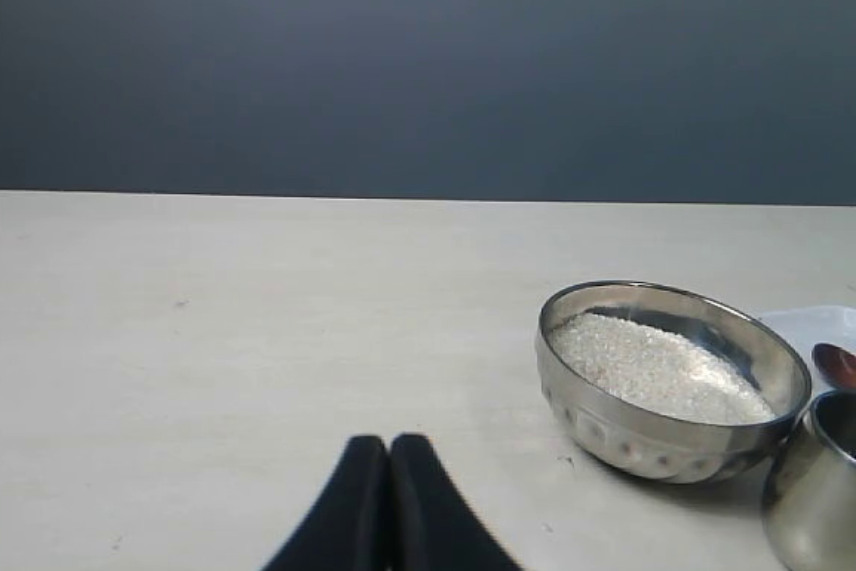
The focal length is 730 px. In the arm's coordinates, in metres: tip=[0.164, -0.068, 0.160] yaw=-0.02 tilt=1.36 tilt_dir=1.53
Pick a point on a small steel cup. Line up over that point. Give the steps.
Small steel cup: pixel (818, 491)
Where the gripper would land: below the picture
Offset right in the picture: about 0.219 m
Offset up in the picture: about 0.153 m
Picture right, in the arm's axes = (cos(yaw), sin(yaw)) = (cos(-0.02), sin(-0.02)) = (1.000, -0.020)
Picture up, in the arm's axes = (-sin(yaw), cos(yaw)) = (0.020, 1.000)
Move = offset right * picture right + offset up * picture up = 0.219 * (1.000, -0.020) + 0.153 * (0.020, 1.000) = (0.222, 0.149) m
Target = tip + move = (0.164, -0.068) + (0.222, 0.149) = (0.386, 0.081) m
Length of the move = sqrt(0.222^2 + 0.149^2) = 0.267 m
Lined up to begin with (within 0.02 m)? 0.267 >= 0.02, so no
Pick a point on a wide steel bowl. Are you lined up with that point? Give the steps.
Wide steel bowl: pixel (671, 378)
Where the gripper would land: below the picture
Offset right in the picture: about 0.198 m
Offset up in the picture: about 0.264 m
Picture right, in the arm's axes = (cos(yaw), sin(yaw)) = (cos(-0.02), sin(-0.02)) = (1.000, -0.020)
Picture up, in the arm's axes = (-sin(yaw), cos(yaw)) = (0.020, 1.000)
Move = offset right * picture right + offset up * picture up = 0.198 * (1.000, -0.020) + 0.264 * (0.020, 1.000) = (0.203, 0.260) m
Target = tip + move = (0.164, -0.068) + (0.203, 0.260) = (0.367, 0.192) m
Length of the move = sqrt(0.203^2 + 0.260^2) = 0.330 m
Lined up (within 0.02 m)? 0.330 >= 0.02, so no
